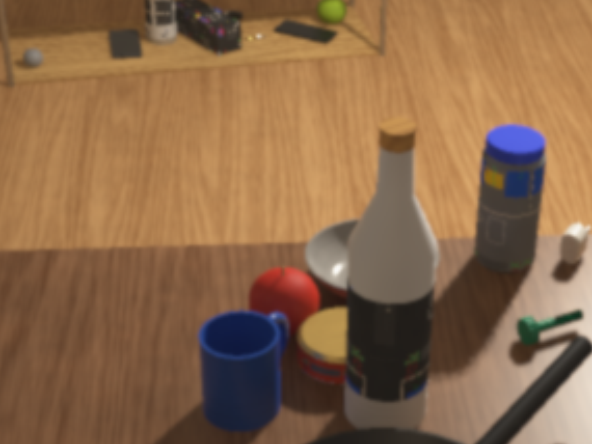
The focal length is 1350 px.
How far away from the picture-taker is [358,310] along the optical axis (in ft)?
3.85

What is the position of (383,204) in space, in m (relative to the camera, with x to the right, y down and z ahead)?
(0.072, -0.015, 1.127)

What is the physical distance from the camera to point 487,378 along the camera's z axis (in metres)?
1.30

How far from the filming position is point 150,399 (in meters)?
1.28

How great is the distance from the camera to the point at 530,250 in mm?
1438

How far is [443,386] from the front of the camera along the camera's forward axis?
4.235 ft

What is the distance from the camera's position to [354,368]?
121.2 cm

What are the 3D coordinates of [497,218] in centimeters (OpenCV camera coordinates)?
(21.0, -0.4, 141.0)

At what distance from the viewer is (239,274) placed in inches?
57.14

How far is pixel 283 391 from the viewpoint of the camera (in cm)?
129.0

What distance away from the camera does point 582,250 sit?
146.0 centimetres

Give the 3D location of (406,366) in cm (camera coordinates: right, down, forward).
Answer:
(9.6, 12.7, 119.3)
